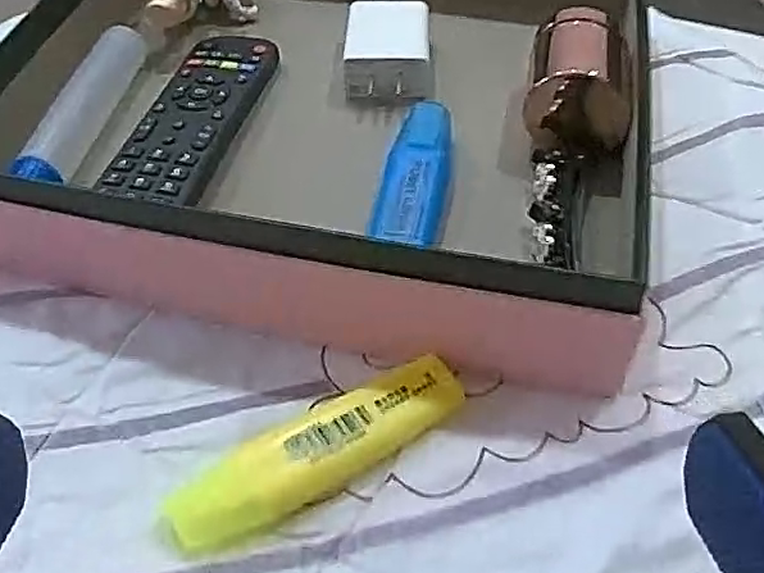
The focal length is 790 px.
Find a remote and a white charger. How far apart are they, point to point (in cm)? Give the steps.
Remote: at (168, 159), depth ≈ 32.2 cm
White charger: at (389, 62), depth ≈ 35.1 cm
Difference across the image ≈ 10.3 cm
Depth difference = 35.1 - 32.2 = 2.9 cm
Total distance = √(difference across the image² + depth difference²) = √(10.3² + 2.9²) = 10.7 cm
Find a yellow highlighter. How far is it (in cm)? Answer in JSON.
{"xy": [303, 460], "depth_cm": 23.2}
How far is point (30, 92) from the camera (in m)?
0.350
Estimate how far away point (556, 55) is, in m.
0.319
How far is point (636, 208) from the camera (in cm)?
25.5
